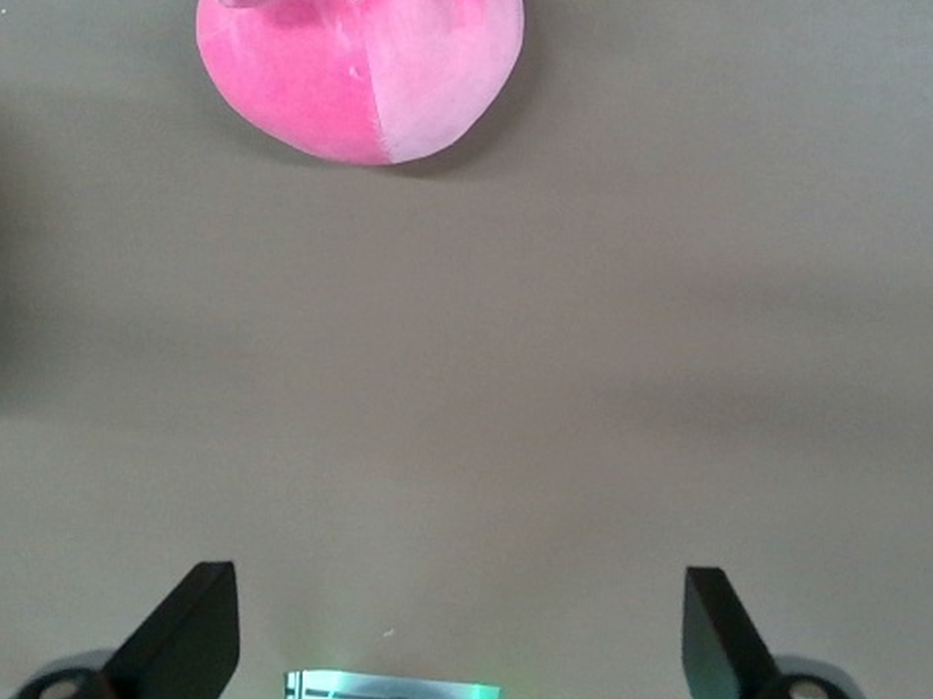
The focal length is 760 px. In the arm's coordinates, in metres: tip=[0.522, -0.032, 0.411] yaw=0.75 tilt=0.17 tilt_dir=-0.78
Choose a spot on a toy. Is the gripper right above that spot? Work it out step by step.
Toy: pixel (360, 12)
Where the gripper would land: (494, 234)
Gap right in the image: about -0.062 m
Gap up in the image: about 0.141 m
Image right, in the arm's axes = (cos(yaw), sin(yaw)) = (cos(0.75), sin(0.75)) = (0.732, 0.682)
Image up, in the arm's axes = (-sin(yaw), cos(yaw)) = (-0.682, 0.732)
Move = gap right * image right + gap up * image up = -0.062 * (0.732, 0.682) + 0.141 * (-0.682, 0.732) = (-0.142, 0.061) m
Goal = tip + move = (0.522, -0.032) + (-0.142, 0.061) = (0.380, 0.029) m
Distance to move = sqrt((-0.142)^2 + 0.061^2) = 0.155 m
Lined up (within 0.02 m)? 0.155 >= 0.02, so no
